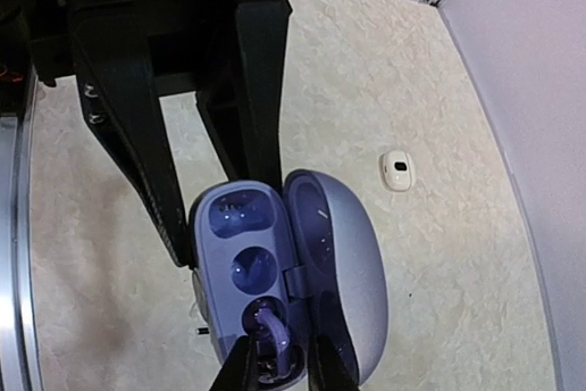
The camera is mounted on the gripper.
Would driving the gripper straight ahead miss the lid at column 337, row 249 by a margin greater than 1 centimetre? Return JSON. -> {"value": true}
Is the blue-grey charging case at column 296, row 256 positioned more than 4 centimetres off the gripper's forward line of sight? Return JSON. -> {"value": false}
